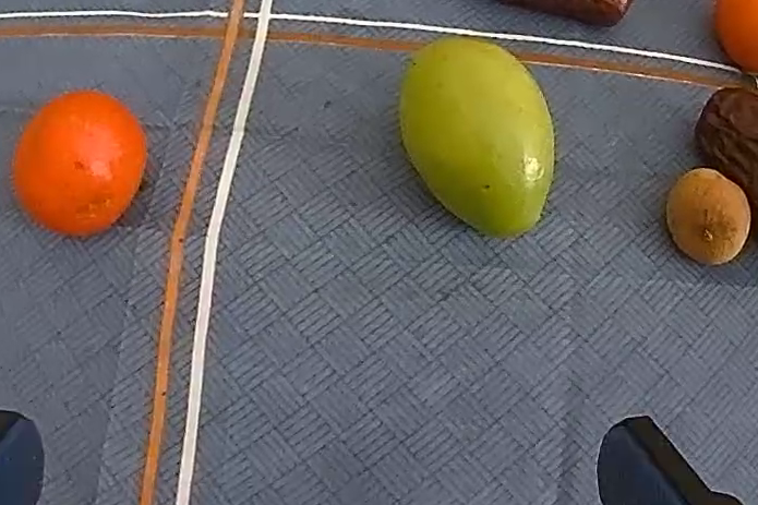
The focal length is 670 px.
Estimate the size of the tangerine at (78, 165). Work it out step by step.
Real span ≈ 4.0 cm
Opposite edges: (52, 231), (107, 94)
Apparent span = √((107 − 52)² + (231 − 94)²) = 148 px
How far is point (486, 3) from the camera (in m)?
0.207
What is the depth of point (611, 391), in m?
0.160
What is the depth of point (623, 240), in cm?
17.4
